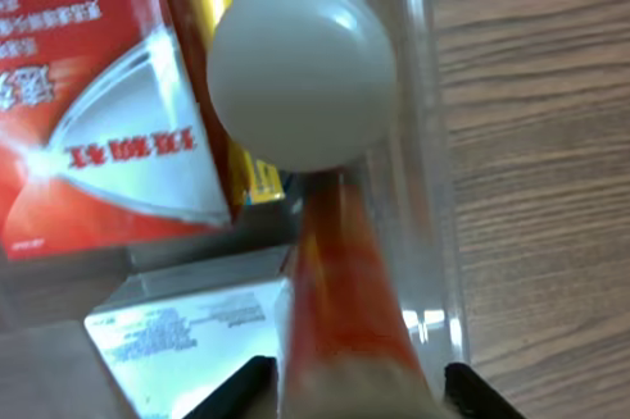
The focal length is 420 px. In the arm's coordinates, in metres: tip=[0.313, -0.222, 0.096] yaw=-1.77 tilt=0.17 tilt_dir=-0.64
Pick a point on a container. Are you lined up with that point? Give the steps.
Container: pixel (36, 401)
Going straight down, the gripper lands at: (340, 236)
Gap right in the picture ~ -0.158 m
Gap up in the picture ~ -0.089 m
Picture right, in the arm's axes = (cos(yaw), sin(yaw)) = (cos(-1.77), sin(-1.77)) = (-0.198, -0.980)
Picture up, in the arm's axes = (-sin(yaw), cos(yaw)) = (0.980, -0.198)
Move = gap right * picture right + gap up * picture up = -0.158 * (-0.198, -0.980) + (-0.089) * (0.980, -0.198) = (-0.056, 0.172) m
Target = tip + move = (0.313, -0.222) + (-0.056, 0.172) = (0.257, -0.050) m
Distance to move = sqrt((-0.056)**2 + 0.172**2) = 0.181 m
Lined up (within 0.02 m)? 0.181 >= 0.02, so no
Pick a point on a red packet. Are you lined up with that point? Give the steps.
Red packet: pixel (78, 147)
Going straight down, the gripper lands at: (340, 236)
Gap right in the picture ~ -0.075 m
Gap up in the picture ~ 0.048 m
Picture right, in the arm's axes = (cos(yaw), sin(yaw)) = (cos(-1.77), sin(-1.77)) = (-0.198, -0.980)
Picture up, in the arm's axes = (-sin(yaw), cos(yaw)) = (0.980, -0.198)
Move = gap right * picture right + gap up * picture up = -0.075 * (-0.198, -0.980) + 0.048 * (0.980, -0.198) = (0.062, 0.064) m
Target = tip + move = (0.313, -0.222) + (0.062, 0.064) = (0.375, -0.158) m
Distance to move = sqrt(0.062**2 + 0.064**2) = 0.089 m
Lined up (within 0.02 m)? 0.089 >= 0.02, so no
